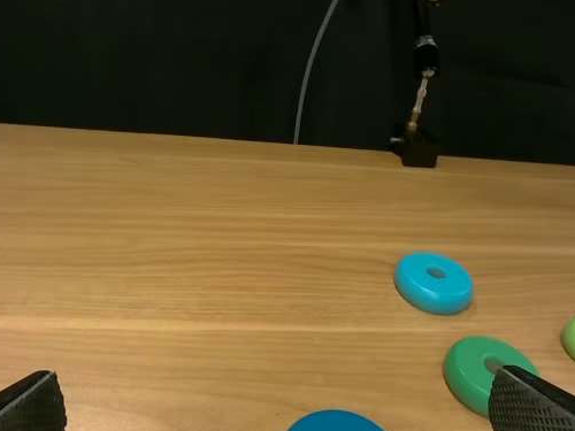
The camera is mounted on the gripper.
Question: the depth at the surface at 564,239?
Answer: About 0.484 metres

Question: The surface at 412,322 vs the surface at 458,216, which is nearer the lens?
Answer: The surface at 412,322

Question: Estimate, in the real 3D scene, the distance from the surface at 217,135 to the surface at 386,129.
Answer: About 0.266 metres

Question: i need the depth for the surface at 491,249
Answer: About 0.444 metres

Question: Give me the range from the camera to the surface at 386,129.
Answer: About 0.722 metres

Question: Can you see whether the surface at 236,362 or the surface at 217,135 is farther from the camera?
Answer: The surface at 217,135

Question: Roughly how far is the surface at 412,322 from the surface at 236,362 in the actual scene?
Answer: About 0.138 metres

Question: Distance between the surface at 458,216 and the surface at 564,239 please
Answer: About 0.111 metres

